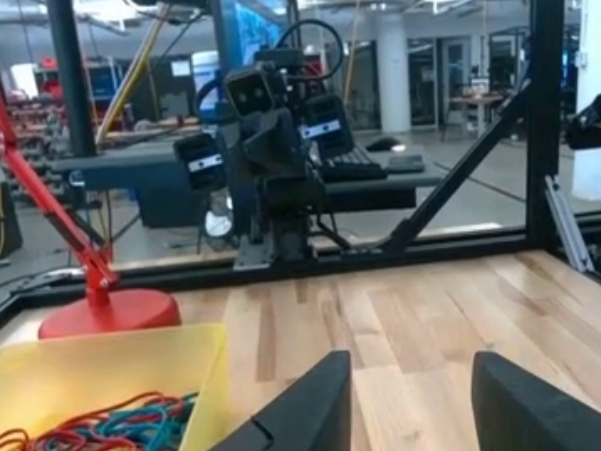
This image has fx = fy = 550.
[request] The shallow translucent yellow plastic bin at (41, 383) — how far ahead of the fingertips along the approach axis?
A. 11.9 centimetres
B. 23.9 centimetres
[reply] B.
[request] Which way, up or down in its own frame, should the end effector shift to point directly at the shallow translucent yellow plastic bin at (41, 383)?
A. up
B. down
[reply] B.
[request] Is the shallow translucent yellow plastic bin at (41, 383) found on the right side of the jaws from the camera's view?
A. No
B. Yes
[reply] A.
